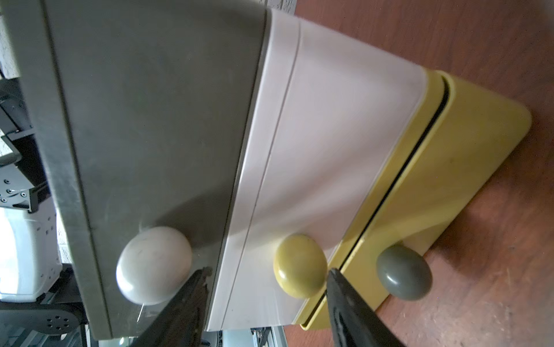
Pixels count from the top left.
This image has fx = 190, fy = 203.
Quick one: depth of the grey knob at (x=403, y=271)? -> I'd estimate 10.9 cm.
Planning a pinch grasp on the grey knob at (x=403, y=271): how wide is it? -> roughly 2.7 cm
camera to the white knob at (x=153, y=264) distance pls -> The depth is 7.3 cm.
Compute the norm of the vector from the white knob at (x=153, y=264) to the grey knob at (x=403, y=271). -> They're about 12.7 cm apart.
